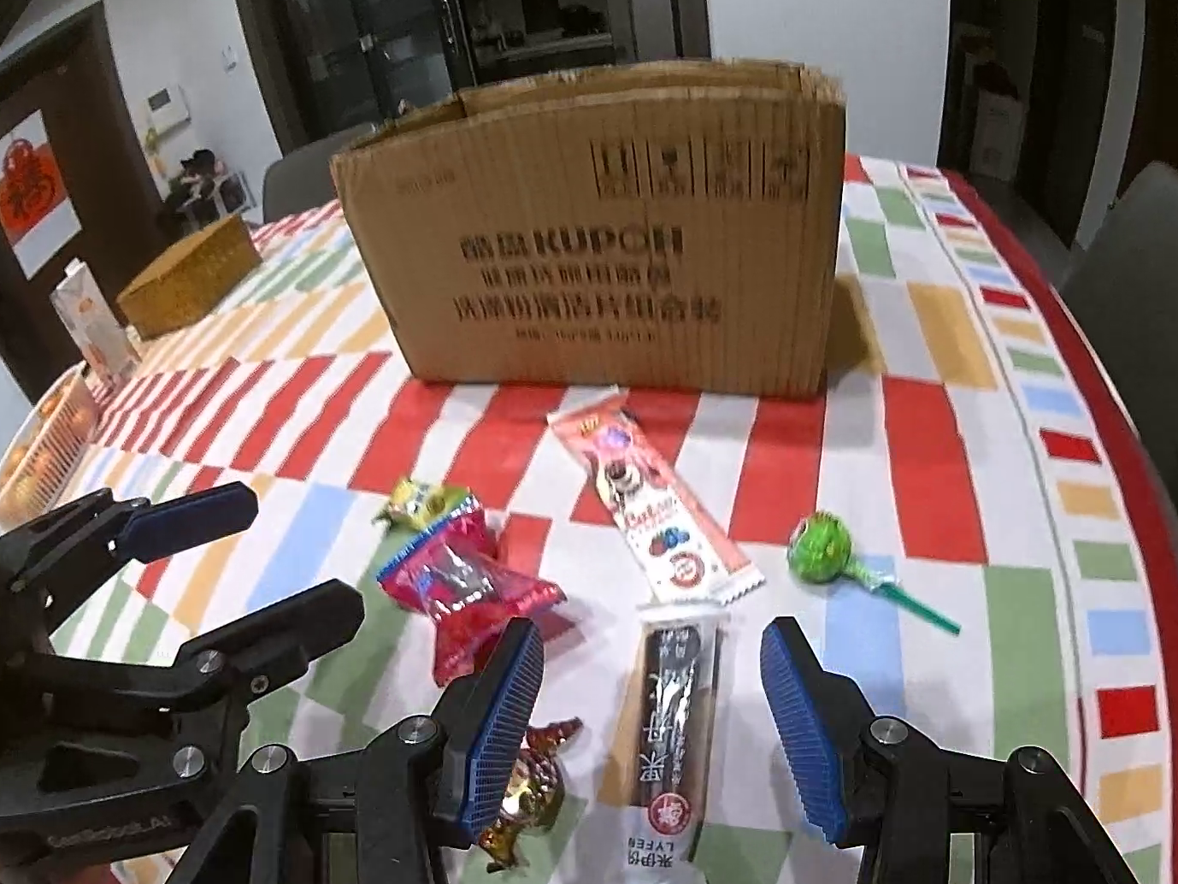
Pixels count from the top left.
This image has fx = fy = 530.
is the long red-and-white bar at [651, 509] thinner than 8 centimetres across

Yes.

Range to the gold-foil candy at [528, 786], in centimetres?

Looking through the camera, the gold-foil candy at [528, 786] is about 14.7 centimetres away.

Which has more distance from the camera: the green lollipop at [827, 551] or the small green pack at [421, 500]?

In terms of distance to the camera, between the small green pack at [421, 500] and the green lollipop at [827, 551] the larger belongs to the small green pack.

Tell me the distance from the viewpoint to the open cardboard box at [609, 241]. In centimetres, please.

From the lens, the open cardboard box at [609, 241] is about 20.3 centimetres away.

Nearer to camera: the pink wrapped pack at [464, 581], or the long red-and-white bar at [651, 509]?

Checking the pink wrapped pack at [464, 581] against the long red-and-white bar at [651, 509], the one with less depth is the pink wrapped pack.

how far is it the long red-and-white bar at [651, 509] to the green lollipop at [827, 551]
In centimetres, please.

The Euclidean distance from the long red-and-white bar at [651, 509] to the green lollipop at [827, 551] measures 7.3 centimetres.

